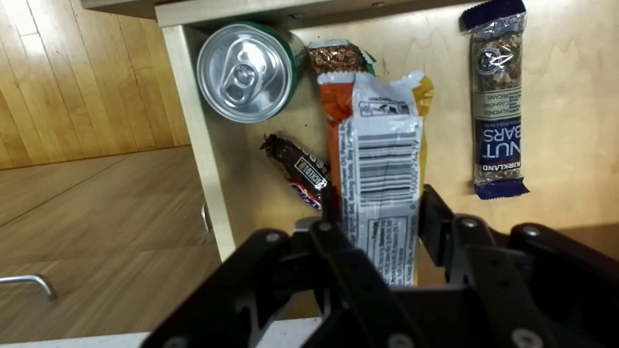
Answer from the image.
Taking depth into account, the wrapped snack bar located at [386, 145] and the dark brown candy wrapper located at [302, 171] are 6.3 inches apart.
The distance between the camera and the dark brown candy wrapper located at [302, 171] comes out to 11.7 inches.
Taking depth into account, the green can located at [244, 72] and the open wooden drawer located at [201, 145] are 2.4 inches apart.
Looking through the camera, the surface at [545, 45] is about 11.1 inches away.
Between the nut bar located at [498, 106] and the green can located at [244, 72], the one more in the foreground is the green can.
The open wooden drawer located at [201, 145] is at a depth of 9.0 inches.
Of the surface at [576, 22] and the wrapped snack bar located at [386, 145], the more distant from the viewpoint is the surface at [576, 22].
